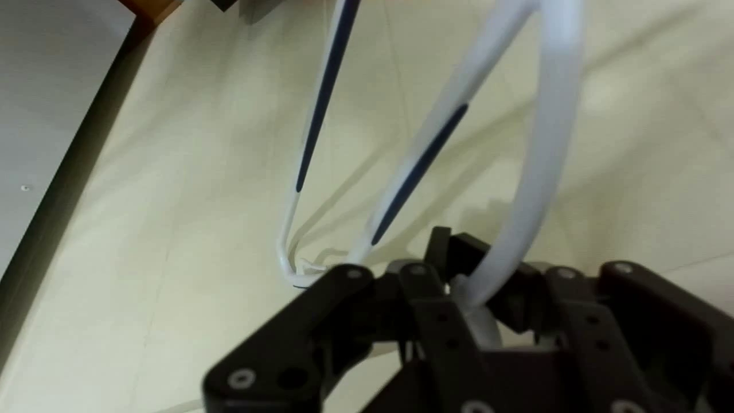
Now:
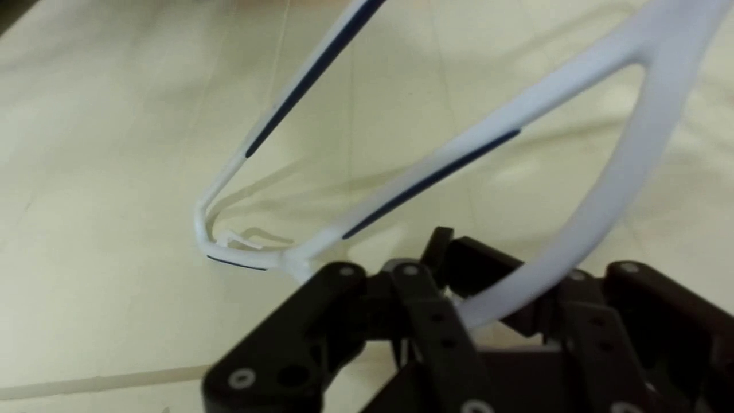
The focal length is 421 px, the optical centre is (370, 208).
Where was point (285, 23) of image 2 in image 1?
[325, 33]
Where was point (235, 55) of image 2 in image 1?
[290, 78]
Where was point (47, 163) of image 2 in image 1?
[171, 215]
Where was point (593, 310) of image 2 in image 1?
on the gripper
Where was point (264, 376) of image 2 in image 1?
on the gripper
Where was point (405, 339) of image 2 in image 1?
on the gripper
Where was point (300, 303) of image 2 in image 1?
on the gripper
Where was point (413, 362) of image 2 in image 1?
on the gripper
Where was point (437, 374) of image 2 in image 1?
on the gripper
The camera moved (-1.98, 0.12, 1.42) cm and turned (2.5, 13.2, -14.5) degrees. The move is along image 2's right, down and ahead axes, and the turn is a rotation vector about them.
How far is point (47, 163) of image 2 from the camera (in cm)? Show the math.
In image 1: (171, 215)
Lens distortion: small
With the camera's turn undone = (171, 215) rotated by (-2.5, -13.2, 14.5) degrees = (40, 165)
Parallax in x = 40 − 47 = -7 px, too small to triangulate
Depth ≈ 46.4 cm
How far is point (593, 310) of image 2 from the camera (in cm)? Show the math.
In image 1: it moves with the camera, so can't triangulate
Depth ≈ 10.1 cm
